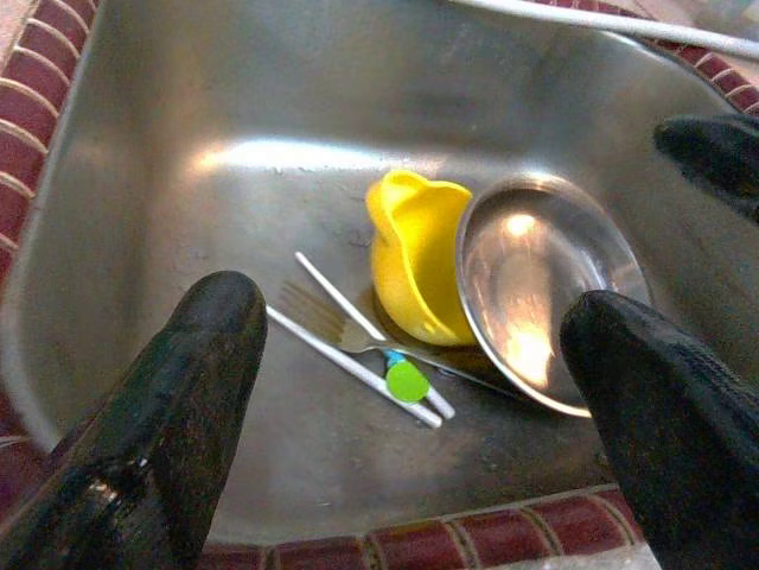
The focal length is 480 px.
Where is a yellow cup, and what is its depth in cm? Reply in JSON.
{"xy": [409, 260], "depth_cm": 26.6}
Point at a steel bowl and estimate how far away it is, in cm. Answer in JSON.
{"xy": [539, 296], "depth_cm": 29.2}
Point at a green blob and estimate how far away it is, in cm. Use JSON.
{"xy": [407, 382], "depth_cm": 28.2}
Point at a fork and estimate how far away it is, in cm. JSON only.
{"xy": [326, 322], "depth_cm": 29.4}
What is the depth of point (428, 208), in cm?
30.7
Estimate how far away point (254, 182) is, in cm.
34.0
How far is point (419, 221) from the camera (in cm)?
30.7
